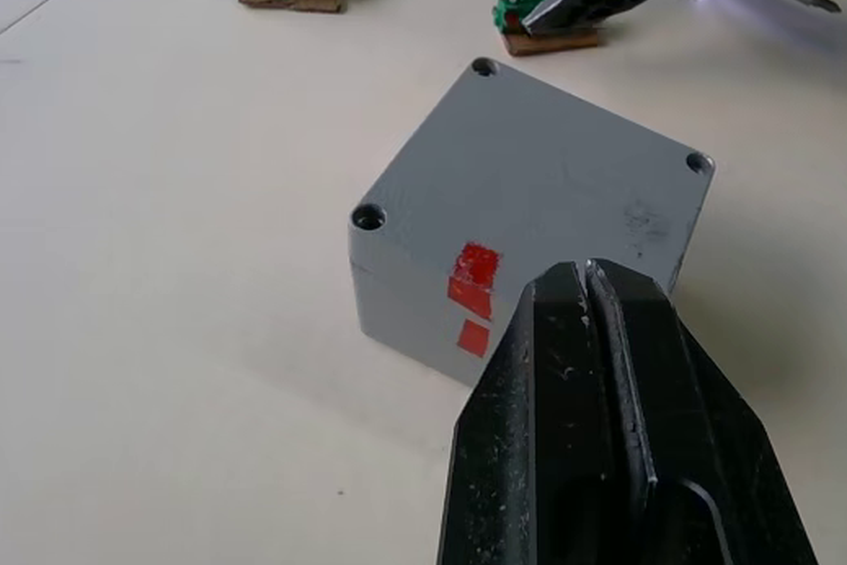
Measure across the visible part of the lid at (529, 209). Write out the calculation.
True span ~ 9.0 cm
Opposite edges: (454, 379), (580, 98)
Span in the image = sqrt((580 - 454)**2 + (379 - 98)**2) = 308 px
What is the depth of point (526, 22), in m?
0.259
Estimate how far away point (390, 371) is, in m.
0.188
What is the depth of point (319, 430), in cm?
17.6
